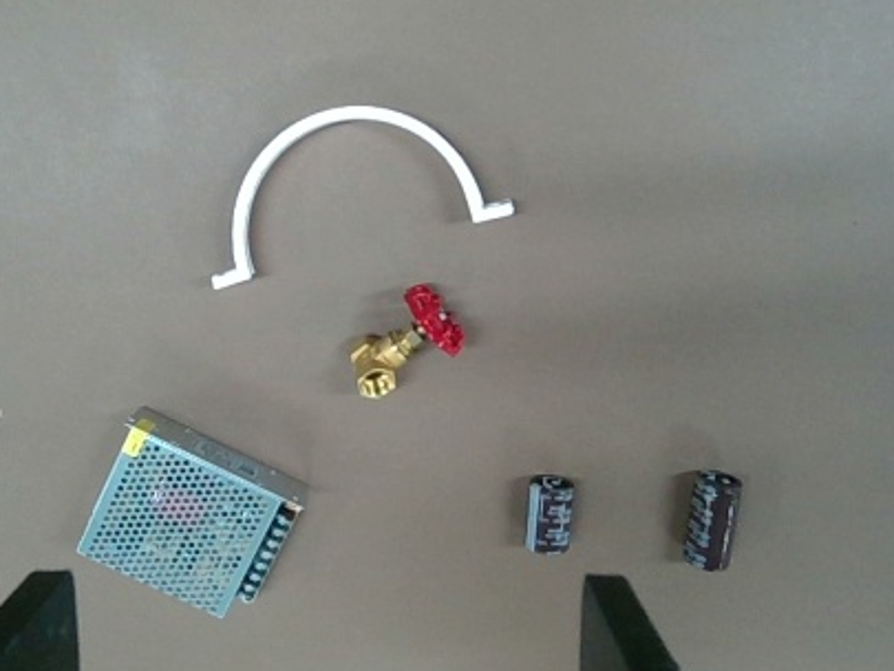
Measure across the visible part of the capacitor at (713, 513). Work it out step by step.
True size ≈ 6.9 cm
Endpoints: (704, 570), (720, 470)
Size in pixels = √((720 − 704)² + (570 − 470)²) = 101 px
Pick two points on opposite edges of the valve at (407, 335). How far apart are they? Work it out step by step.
True size ≈ 7.1 cm
Endpoints: (354, 367), (447, 312)
Size in pixels = √((447 − 354)² + (367 − 312)²) = 108 px
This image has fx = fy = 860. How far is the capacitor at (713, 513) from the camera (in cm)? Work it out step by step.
Depth = focal length × true size / size in pixels = 860 × 6.9 / 101 = 58.8 cm
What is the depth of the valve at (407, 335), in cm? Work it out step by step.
Depth = focal length × true size / size in pixels = 860 × 7.1 / 108 = 56.5 cm
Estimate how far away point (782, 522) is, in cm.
59.5
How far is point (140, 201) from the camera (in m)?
0.568
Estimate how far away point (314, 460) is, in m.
0.595
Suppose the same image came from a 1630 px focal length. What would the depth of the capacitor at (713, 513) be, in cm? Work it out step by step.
Depth = focal length × true size / size in pixels = 1630 × 6.9 / 101 = 111.4 cm
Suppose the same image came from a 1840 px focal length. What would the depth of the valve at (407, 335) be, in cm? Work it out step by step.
Depth = focal length × true size / size in pixels = 1840 × 7.1 / 108 = 121.0 cm
